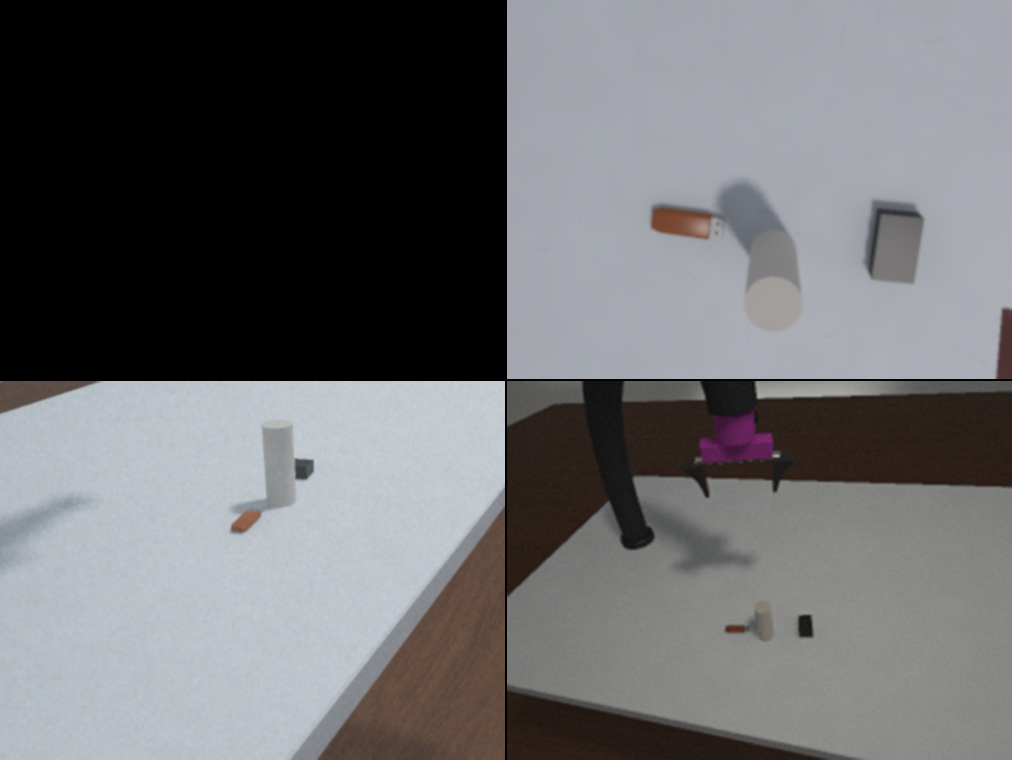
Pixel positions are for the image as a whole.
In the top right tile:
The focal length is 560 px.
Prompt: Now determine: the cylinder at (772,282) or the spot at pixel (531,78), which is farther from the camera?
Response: The spot at pixel (531,78) is the more distant one.

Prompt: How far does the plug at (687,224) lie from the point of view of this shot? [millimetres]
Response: 363 millimetres.

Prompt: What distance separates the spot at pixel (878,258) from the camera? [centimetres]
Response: That's 35.8 centimetres.

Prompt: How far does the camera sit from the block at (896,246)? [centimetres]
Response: Close to 35.6 centimetres.

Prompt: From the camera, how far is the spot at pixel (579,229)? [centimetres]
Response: 37.4 centimetres.

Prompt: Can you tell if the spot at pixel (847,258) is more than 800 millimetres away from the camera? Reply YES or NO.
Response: NO.

